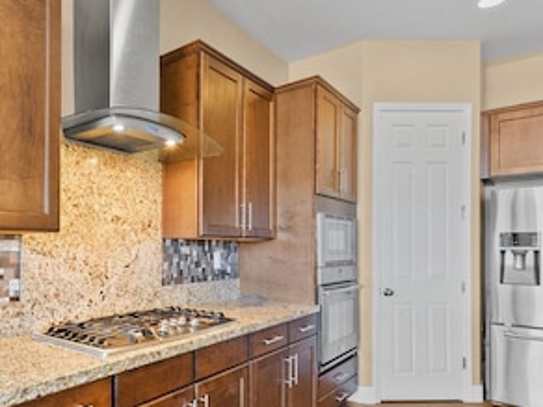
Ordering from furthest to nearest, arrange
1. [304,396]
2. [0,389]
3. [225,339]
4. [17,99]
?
[304,396] → [225,339] → [17,99] → [0,389]

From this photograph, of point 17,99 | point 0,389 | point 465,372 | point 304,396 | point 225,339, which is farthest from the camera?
point 465,372

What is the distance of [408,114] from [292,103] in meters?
1.20

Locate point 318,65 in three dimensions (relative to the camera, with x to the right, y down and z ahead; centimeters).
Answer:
(34, -118, 433)

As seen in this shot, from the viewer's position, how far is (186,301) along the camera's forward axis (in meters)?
2.82

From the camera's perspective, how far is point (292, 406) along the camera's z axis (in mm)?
2674

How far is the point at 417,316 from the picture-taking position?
3.97 m

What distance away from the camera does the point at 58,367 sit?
1.28 meters

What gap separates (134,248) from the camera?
7.98 ft

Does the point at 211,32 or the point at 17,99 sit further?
the point at 211,32

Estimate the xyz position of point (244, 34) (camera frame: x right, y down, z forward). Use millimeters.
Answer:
(-262, -1300, 3729)

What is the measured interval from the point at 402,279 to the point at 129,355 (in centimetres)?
290

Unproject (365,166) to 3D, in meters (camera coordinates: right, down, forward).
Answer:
(0.70, -0.28, 4.05)

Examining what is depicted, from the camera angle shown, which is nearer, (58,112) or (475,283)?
(58,112)

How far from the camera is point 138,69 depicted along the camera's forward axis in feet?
6.72

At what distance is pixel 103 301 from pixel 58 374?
1.01 metres

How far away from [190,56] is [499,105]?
3.28 m

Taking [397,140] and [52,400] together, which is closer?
[52,400]

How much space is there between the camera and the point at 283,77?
4372mm

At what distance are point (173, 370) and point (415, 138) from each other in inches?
120

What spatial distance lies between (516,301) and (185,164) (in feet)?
9.44

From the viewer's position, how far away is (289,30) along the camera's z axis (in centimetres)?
380

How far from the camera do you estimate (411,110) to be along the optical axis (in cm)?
413
